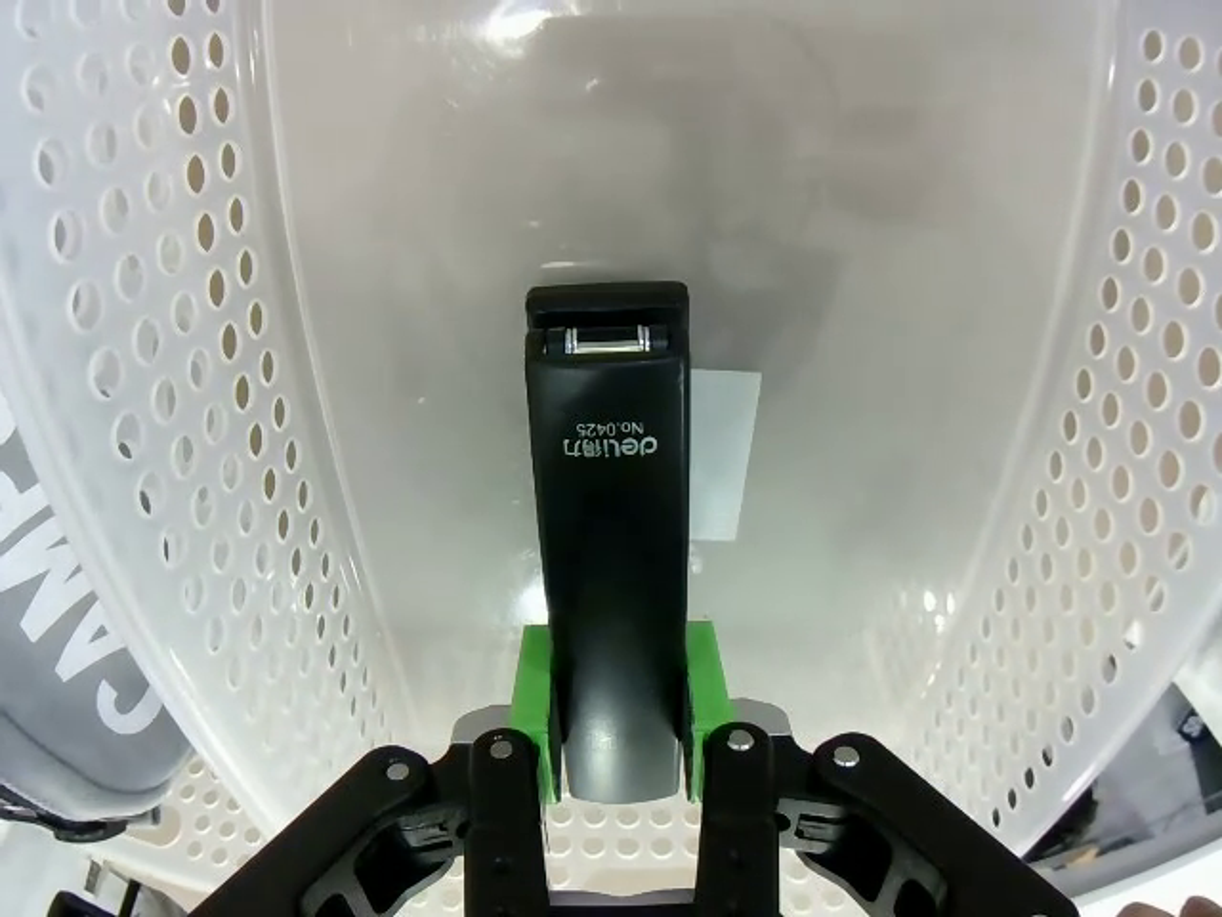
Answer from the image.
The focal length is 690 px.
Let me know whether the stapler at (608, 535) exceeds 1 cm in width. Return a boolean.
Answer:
True
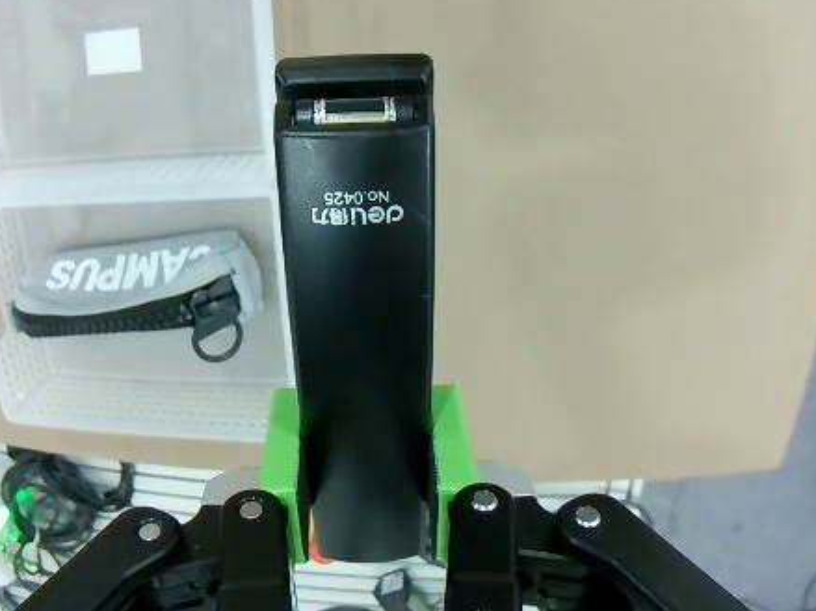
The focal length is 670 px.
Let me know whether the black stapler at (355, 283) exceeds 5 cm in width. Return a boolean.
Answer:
False
